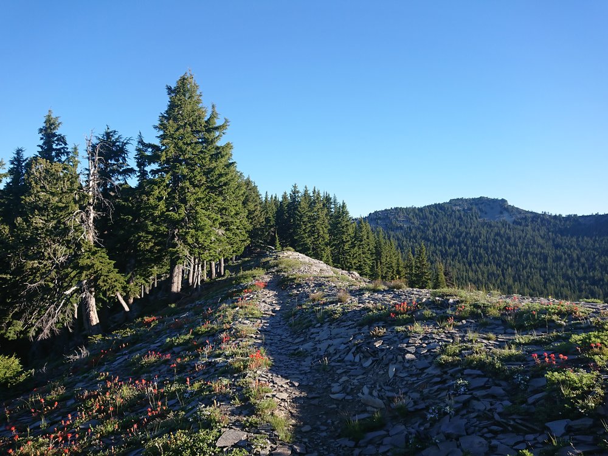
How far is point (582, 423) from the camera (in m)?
4.36
